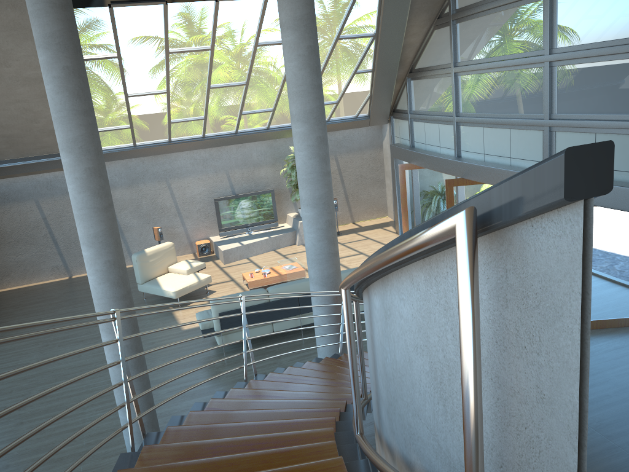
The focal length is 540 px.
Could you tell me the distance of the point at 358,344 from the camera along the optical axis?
3.55 meters

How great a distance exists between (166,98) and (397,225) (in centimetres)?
643

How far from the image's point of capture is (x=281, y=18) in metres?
5.57

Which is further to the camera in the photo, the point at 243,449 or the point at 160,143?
the point at 160,143

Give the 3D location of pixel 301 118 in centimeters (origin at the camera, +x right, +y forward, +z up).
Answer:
(-14, 575, 124)

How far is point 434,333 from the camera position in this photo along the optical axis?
1519 mm

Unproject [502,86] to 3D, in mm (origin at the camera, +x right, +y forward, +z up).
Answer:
(2980, 8651, 2375)

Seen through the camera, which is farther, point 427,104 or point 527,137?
point 427,104

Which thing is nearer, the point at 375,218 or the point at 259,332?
the point at 259,332

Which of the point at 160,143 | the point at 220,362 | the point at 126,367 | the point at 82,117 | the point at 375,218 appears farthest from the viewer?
the point at 375,218

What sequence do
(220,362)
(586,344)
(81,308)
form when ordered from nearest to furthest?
1. (586,344)
2. (220,362)
3. (81,308)

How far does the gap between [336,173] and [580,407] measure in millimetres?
14197

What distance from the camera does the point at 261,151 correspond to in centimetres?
1427

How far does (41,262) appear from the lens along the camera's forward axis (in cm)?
1310

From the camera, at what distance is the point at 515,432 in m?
1.21

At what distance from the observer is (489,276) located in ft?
3.94

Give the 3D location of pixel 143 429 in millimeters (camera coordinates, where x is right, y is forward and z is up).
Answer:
(-965, 3073, -1093)

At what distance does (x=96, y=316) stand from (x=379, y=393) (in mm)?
1378

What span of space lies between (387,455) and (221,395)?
81.1 inches

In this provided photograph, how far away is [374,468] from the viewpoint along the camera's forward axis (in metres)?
2.07

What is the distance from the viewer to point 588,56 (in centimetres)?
687

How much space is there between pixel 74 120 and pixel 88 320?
6.37 metres

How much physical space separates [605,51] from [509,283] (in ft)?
22.2
